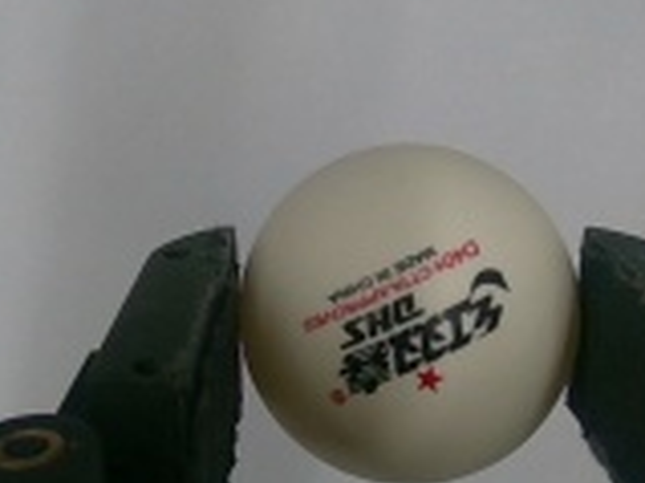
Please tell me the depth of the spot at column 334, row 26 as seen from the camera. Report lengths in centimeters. 29.2 cm, roughly.
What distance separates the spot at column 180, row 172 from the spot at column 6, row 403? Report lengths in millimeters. Around 99 mm.
